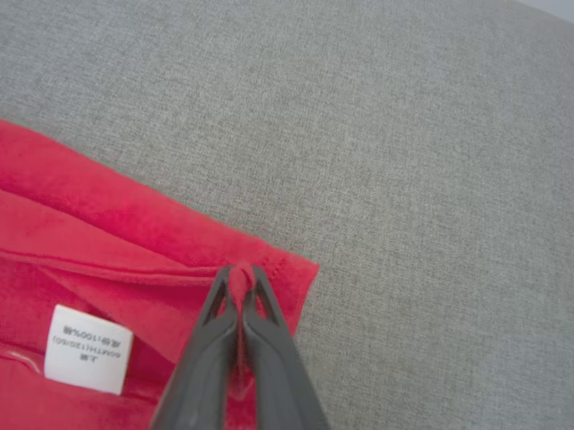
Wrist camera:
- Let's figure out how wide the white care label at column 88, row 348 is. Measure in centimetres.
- ~2.5 centimetres.
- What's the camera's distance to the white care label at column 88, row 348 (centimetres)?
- ~10.0 centimetres.
